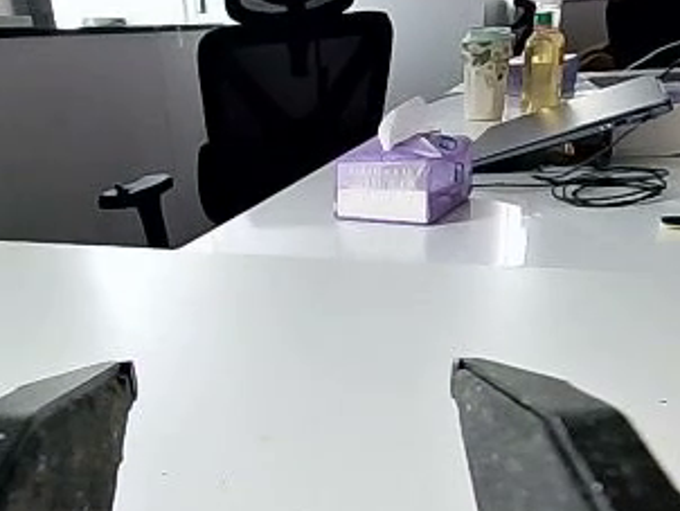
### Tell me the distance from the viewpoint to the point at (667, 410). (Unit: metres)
0.309 metres.

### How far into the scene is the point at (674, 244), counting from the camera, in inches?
21.4 inches.

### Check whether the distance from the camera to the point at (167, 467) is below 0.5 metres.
Yep.

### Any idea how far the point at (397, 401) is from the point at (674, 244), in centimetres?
32.2 centimetres.

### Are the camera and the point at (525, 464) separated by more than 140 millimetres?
Nope.

